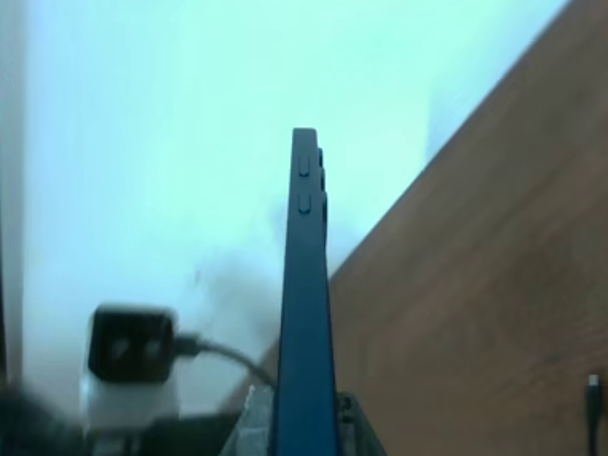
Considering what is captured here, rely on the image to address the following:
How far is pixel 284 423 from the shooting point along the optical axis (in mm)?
75

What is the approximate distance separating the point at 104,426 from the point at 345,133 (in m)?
0.31

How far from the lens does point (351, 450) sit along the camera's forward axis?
2.67 inches

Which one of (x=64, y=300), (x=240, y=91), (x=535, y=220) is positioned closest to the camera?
(x=535, y=220)

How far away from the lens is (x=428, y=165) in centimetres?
52.3

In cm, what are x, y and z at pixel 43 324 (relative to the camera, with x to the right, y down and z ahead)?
(-34.4, 12.8, 69.2)

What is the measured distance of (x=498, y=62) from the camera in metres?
0.43

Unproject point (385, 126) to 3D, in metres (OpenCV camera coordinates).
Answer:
(0.075, -0.093, 0.475)

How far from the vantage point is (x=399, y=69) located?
422 millimetres

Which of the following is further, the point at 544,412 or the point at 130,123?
the point at 130,123

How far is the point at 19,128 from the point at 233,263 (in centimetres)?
28.2

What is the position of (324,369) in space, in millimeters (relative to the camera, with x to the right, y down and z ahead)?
(3, 23, 83)

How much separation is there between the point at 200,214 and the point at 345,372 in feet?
0.85

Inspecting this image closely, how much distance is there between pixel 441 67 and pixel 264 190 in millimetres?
206

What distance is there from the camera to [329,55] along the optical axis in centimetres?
40.3

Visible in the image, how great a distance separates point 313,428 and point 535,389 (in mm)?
352

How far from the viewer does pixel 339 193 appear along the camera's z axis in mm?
546

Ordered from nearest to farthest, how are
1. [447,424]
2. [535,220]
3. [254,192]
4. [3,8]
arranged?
[3,8], [535,220], [447,424], [254,192]

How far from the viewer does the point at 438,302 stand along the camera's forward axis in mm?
484

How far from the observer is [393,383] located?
0.53 meters

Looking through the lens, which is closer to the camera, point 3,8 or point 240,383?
point 3,8

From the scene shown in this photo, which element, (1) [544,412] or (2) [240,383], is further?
(2) [240,383]

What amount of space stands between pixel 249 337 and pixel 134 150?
42.6 cm
